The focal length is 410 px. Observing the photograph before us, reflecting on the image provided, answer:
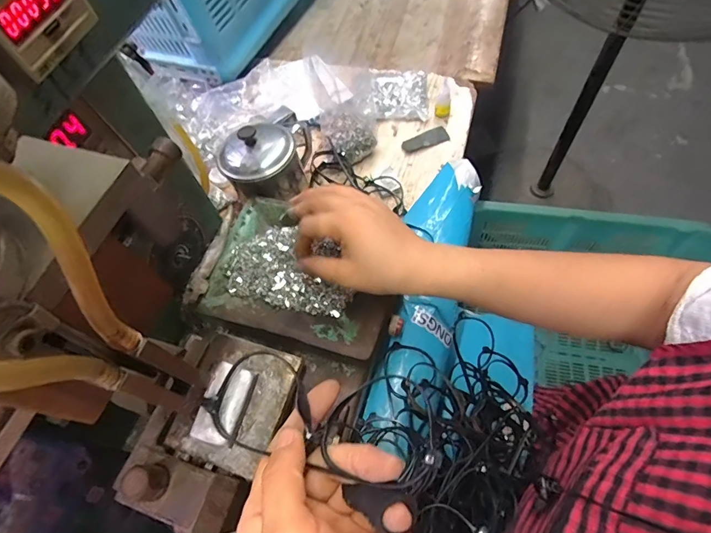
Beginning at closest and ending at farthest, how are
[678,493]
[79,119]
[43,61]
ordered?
1. [43,61]
2. [678,493]
3. [79,119]

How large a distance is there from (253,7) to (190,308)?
1.980ft

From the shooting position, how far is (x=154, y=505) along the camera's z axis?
24.0cm

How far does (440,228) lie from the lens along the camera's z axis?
552mm

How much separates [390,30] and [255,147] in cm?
70.2

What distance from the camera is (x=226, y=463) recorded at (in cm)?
25.1

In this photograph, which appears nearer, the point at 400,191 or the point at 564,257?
the point at 564,257

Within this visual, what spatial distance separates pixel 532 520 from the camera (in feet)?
0.99

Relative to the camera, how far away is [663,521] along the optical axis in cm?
21.4

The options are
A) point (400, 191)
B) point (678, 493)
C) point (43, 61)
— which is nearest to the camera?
point (43, 61)

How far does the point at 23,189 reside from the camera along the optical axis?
10.7 cm

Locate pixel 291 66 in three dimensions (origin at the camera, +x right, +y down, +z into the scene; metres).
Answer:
(-0.128, -0.402, 0.842)

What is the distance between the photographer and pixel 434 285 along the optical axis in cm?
36.1

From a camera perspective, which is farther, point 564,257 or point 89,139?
point 564,257

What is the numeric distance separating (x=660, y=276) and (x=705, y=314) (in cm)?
6.0

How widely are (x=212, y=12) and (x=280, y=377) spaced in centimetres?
63.7

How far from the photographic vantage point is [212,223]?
1.532ft

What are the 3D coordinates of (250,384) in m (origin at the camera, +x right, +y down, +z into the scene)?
(-0.067, 0.075, 0.264)

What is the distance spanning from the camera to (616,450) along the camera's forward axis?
0.886 ft

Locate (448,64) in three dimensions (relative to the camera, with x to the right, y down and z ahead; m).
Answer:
(0.206, -0.447, 0.924)

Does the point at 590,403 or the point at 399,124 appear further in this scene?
the point at 399,124

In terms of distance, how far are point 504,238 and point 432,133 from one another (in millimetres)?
825

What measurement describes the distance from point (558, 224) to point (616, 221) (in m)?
0.16
